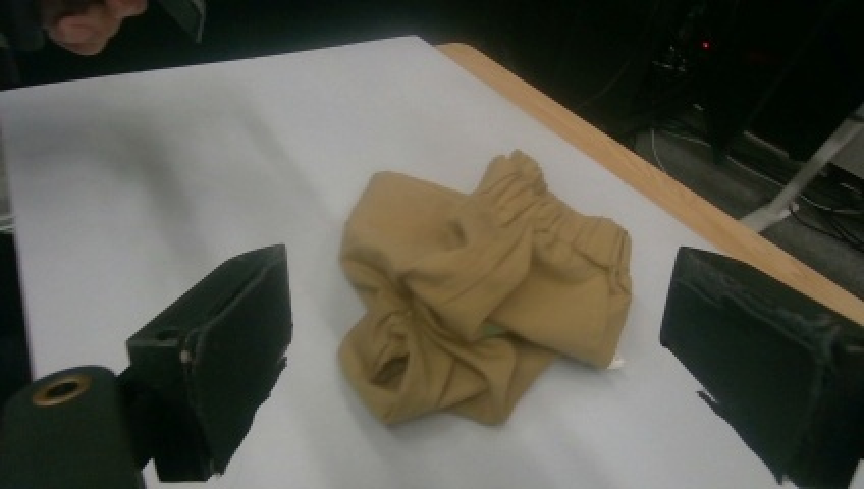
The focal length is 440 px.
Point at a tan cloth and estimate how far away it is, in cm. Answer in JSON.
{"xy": [488, 274], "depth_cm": 24.6}
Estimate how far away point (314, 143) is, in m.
0.440
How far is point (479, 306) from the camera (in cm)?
24.3
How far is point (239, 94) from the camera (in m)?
0.484
